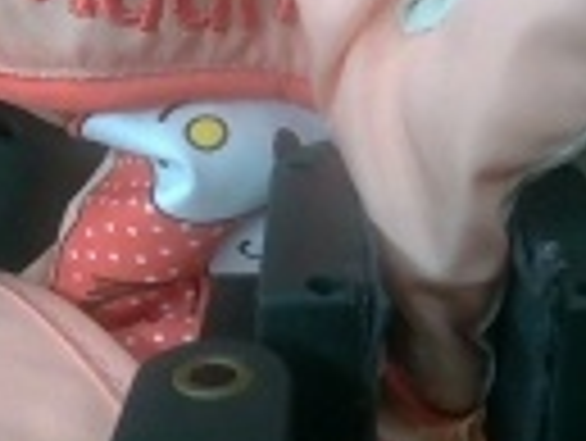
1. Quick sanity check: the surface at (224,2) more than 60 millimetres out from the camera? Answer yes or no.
yes
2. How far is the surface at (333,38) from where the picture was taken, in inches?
3.4 inches
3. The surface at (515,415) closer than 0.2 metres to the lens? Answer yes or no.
yes
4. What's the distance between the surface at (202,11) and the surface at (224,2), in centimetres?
0.2 centimetres
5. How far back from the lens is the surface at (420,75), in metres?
0.082 metres
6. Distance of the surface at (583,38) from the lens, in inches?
2.9 inches
